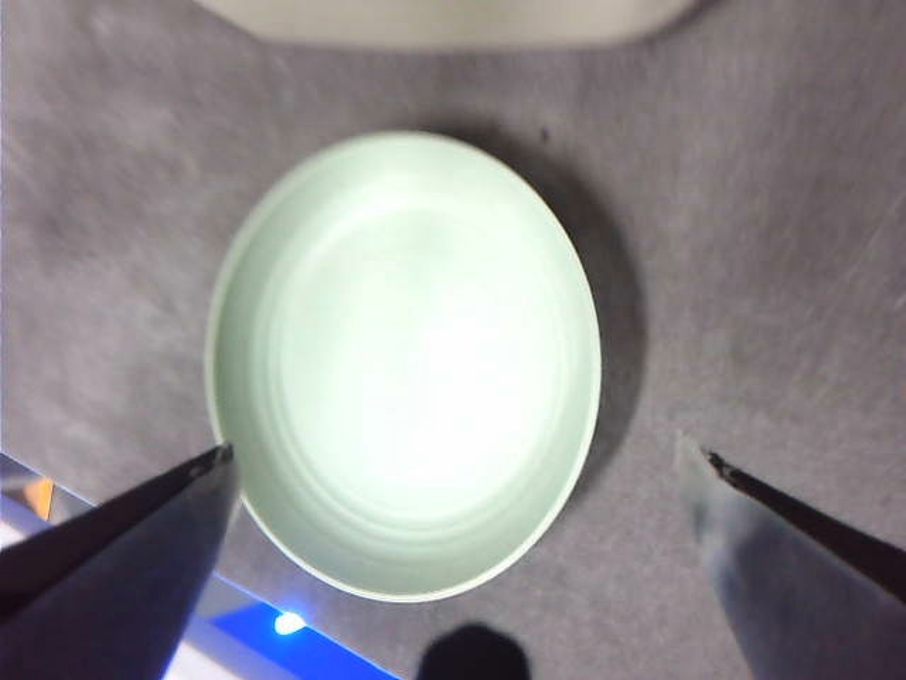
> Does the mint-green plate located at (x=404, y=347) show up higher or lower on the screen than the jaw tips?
higher
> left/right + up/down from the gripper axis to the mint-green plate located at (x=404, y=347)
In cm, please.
left 2.8 cm, then down 4.0 cm
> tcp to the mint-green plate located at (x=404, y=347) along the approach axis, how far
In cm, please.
16.1 cm
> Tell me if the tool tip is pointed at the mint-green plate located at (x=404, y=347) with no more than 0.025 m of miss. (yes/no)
no
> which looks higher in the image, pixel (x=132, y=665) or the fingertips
the fingertips
